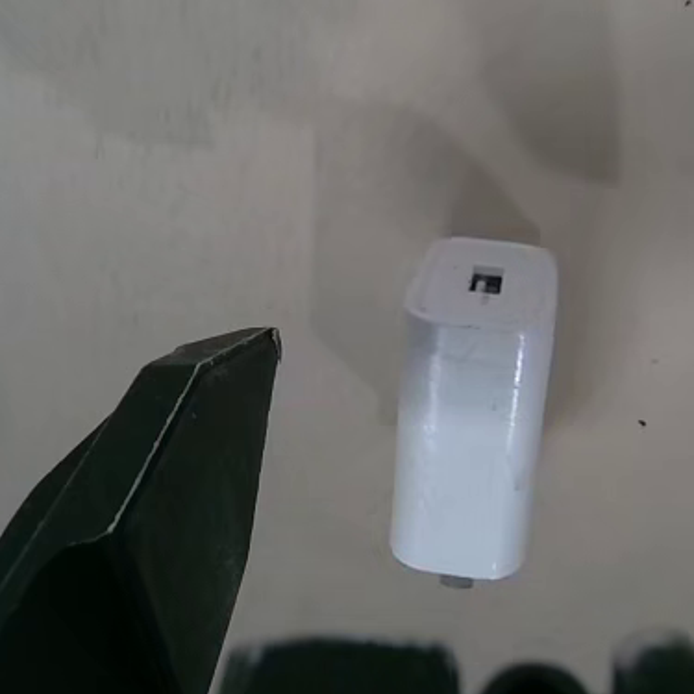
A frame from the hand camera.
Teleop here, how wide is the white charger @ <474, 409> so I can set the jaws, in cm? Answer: 2.4 centimeters
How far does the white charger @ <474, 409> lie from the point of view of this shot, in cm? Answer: 11.6 centimeters
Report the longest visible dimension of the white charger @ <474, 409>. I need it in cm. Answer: 5.8 centimeters
